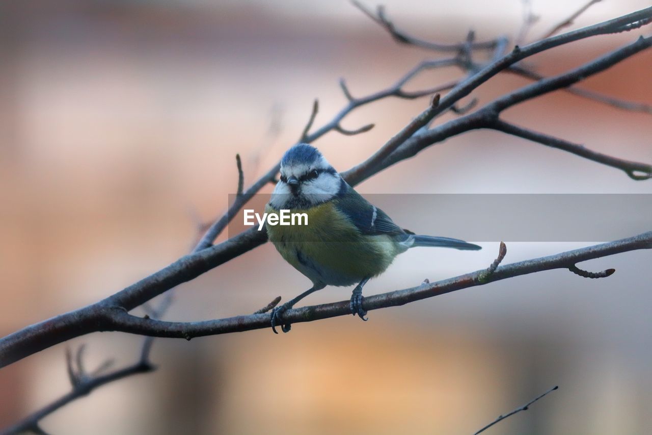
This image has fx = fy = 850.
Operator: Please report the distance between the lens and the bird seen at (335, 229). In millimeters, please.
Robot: 443 millimeters
